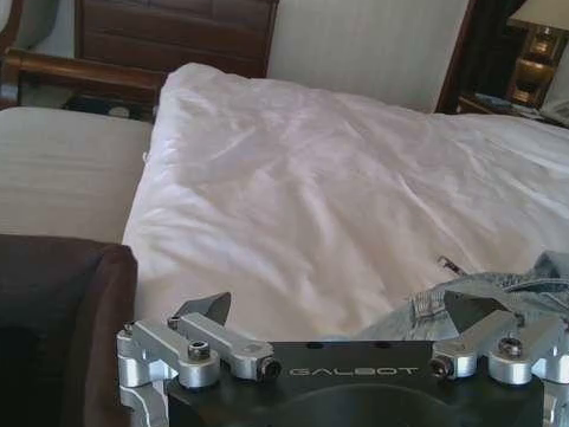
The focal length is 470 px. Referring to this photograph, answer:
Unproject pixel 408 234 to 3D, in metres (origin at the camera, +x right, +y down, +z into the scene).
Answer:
(0.189, 0.033, 0.699)

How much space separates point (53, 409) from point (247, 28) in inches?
108.92

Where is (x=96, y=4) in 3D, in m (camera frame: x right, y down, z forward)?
(-1.086, -1.213, 2.714)

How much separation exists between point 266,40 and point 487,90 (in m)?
1.882

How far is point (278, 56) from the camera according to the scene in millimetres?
3433

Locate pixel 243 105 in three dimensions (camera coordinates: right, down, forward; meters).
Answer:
(-0.106, -0.279, 1.212)

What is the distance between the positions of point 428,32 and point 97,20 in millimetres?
2372

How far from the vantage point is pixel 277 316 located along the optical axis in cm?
47.1

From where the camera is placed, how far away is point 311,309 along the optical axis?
1.632 feet

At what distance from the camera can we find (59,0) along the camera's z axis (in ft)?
9.910

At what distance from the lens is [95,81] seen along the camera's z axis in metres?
1.533

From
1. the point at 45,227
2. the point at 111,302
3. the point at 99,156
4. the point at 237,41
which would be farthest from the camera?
the point at 237,41

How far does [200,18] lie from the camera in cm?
283.1

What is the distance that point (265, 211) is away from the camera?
26.34 inches

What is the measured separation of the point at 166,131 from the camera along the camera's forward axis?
37.27 inches

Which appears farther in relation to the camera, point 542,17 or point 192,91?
point 542,17

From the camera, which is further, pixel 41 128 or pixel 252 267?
pixel 41 128

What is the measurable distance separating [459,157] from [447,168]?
0.601 feet

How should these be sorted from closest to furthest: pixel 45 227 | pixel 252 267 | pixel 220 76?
1. pixel 252 267
2. pixel 45 227
3. pixel 220 76

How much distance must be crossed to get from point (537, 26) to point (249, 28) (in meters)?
1.662

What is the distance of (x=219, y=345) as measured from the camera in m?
0.144

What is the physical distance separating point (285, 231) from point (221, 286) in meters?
0.159
